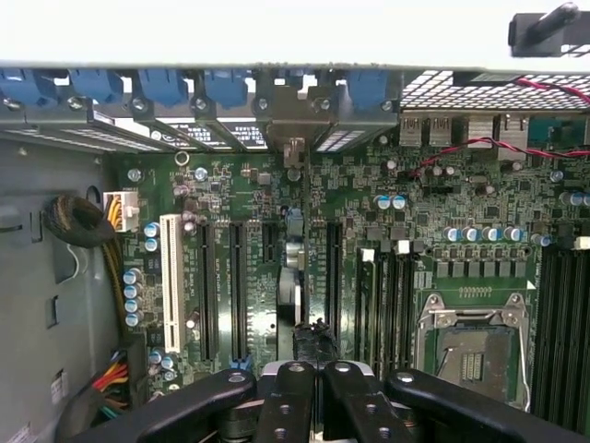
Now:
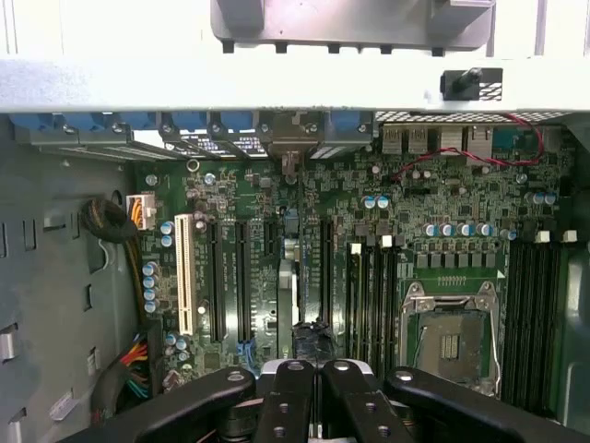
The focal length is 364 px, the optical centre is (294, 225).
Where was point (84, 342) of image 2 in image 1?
[48, 366]
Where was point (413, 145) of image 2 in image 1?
[435, 136]
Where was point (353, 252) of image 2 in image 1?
[365, 259]
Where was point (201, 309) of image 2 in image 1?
[190, 323]
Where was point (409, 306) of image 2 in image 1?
[427, 321]
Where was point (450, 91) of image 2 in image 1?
[522, 44]
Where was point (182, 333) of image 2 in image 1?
[167, 351]
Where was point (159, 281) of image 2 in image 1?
[143, 291]
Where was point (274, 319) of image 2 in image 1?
[273, 335]
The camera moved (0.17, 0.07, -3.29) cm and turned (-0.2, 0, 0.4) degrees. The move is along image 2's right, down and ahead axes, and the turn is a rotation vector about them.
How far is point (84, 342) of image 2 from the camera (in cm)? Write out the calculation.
In image 1: (48, 366)
Lens distortion: small
Without the rotation = (48, 366) rotated by (0.2, 0, -0.4) degrees = (49, 366)
Shift in x = 49 - 84 = -35 px
Pixels from centre = 49 - 294 = -245 px
Depth = (focal length * move right - pixels from centre * move ahead) / shift = (364 * 0.17 - (-245) * (-3.29)) / (-35) = (61.88 - 806.05) / (-35) = -744.17 / (-35) = 21.3 cm
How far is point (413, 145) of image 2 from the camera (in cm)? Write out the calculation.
In image 1: (435, 136)
Lens distortion: small
Without the rotation = (435, 136) rotated by (0.2, 0, -0.4) degrees = (434, 134)
Shift in x = 434 - 413 = 21 px
Pixels from centre = 434 - 294 = 140 px
Depth = (focal length * move right - pixels from centre * move ahead) / shift = (364 * 0.17 - 140 * (-3.29)) / 21 = (61.88 - (-460.6)) / 21 = 522.48 / 21 = 24.9 cm
